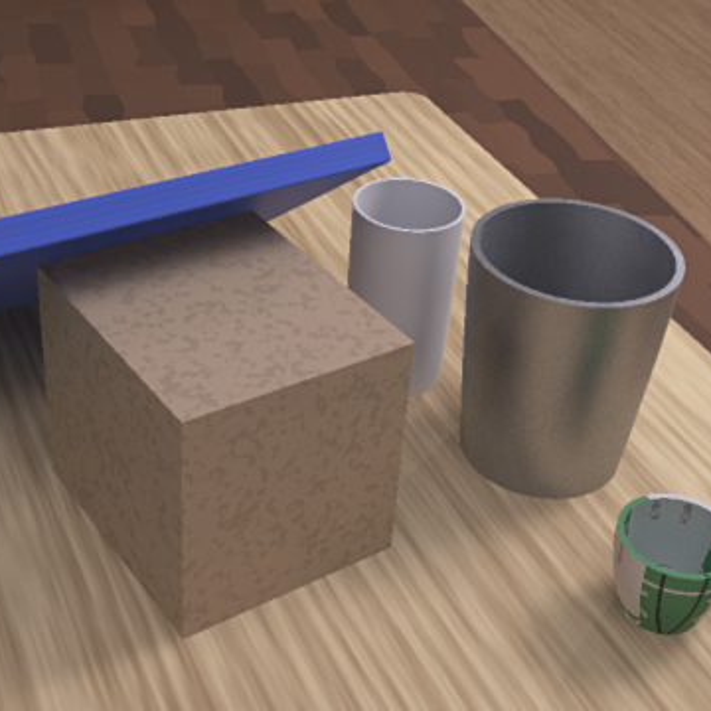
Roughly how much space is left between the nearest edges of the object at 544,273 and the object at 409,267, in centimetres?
1.6 centimetres.

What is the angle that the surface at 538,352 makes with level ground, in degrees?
86°.

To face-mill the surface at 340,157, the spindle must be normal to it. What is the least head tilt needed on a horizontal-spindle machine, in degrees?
39°.

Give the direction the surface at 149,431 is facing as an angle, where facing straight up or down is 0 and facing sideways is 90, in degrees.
90°.

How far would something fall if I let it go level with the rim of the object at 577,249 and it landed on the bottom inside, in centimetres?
9.8 centimetres.

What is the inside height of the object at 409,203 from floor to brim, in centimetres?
8.3 centimetres.

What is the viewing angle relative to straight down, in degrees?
56°.

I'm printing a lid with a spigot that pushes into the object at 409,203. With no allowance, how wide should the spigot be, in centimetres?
4.6 centimetres.

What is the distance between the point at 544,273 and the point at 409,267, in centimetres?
6.0 centimetres.

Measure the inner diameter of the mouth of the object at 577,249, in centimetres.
7.9 centimetres.

